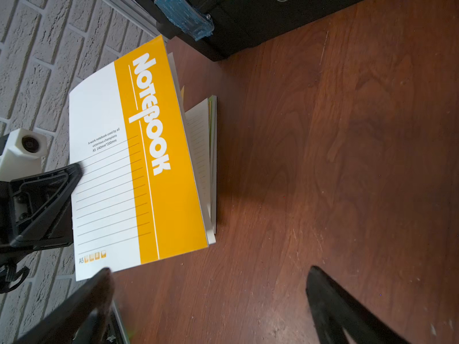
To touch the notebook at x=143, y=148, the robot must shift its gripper 2.7 in to the left, 0.8 in up and 4.5 in forward.
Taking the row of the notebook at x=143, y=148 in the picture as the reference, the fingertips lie below it.
